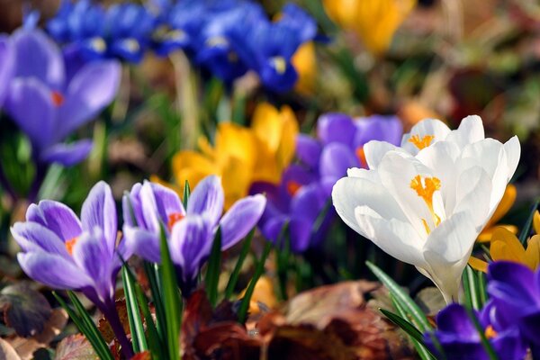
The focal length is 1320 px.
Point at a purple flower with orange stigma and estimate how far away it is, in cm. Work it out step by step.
Location: (76, 250)
Endpoints: (43, 202), (131, 355)
Apparent size = sqrt((131 - 43)**2 + (355 - 202)**2) = 177 px
Physical size ~ 5.9 cm
Distance from the camera = focal length * physical size / apparent size = 1320 * 5.9 / 177 = 44.0 cm
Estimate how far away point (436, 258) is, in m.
0.421
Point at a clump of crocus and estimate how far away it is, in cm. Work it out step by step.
Location: (429, 195)
Endpoints: (363, 235), (517, 141)
Apparent size = sqrt((517 - 363)**2 + (235 - 141)**2) = 180 px
Physical size ~ 5.9 cm
Distance from the camera = focal length * physical size / apparent size = 1320 * 5.9 / 180 = 43.3 cm
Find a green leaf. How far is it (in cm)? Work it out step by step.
Location: (133, 312)
Endpoints: (124, 264), (140, 351)
Apparent size = sqrt((140 - 124)**2 + (351 - 264)**2) = 88 px
Physical size ~ 3.0 cm
Distance from the camera = focal length * physical size / apparent size = 1320 * 3.0 / 88 = 45.0 cm
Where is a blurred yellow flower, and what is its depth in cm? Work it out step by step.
Location: (242, 153)
Endpoints: (170, 186), (297, 129)
Apparent size = sqrt((297 - 170)**2 + (186 - 129)**2) = 139 px
Physical size ~ 6.6 cm
Distance from the camera = focal length * physical size / apparent size = 1320 * 6.6 / 139 = 62.7 cm
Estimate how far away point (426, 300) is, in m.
0.494
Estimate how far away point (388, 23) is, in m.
0.893
